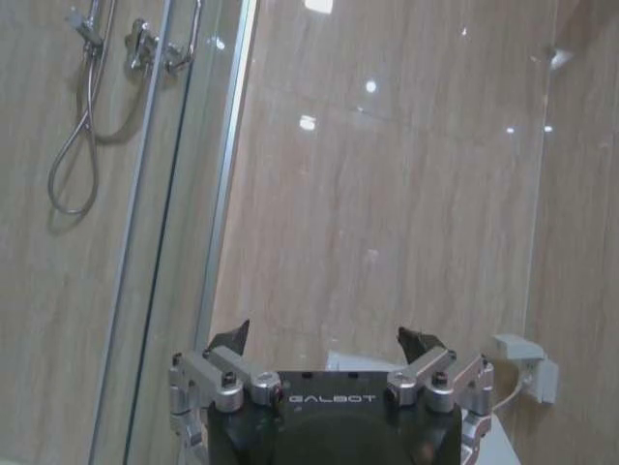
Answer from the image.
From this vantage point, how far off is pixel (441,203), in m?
~1.055 meters

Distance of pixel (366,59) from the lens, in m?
~1.048 meters

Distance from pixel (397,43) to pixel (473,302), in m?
~0.699 meters

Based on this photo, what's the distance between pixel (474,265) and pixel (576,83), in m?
~0.529 meters

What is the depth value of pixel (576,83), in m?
~0.984 meters

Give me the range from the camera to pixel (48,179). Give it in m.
~0.940 meters

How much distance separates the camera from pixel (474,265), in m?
~1.048 meters

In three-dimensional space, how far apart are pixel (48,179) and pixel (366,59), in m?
~1.032 meters

